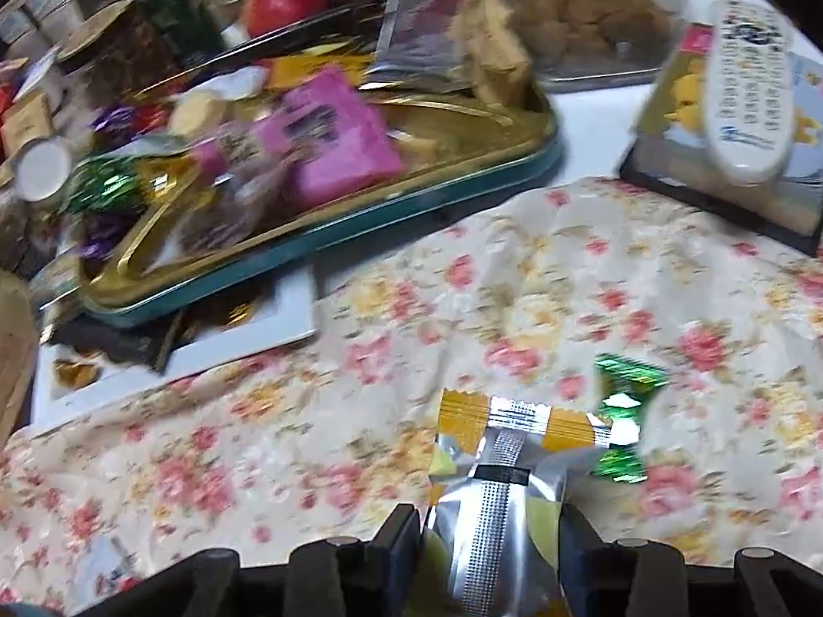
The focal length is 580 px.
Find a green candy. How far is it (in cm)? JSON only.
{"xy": [626, 384], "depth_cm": 25.3}
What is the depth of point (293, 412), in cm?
28.2
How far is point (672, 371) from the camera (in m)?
0.259
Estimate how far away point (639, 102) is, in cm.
33.8
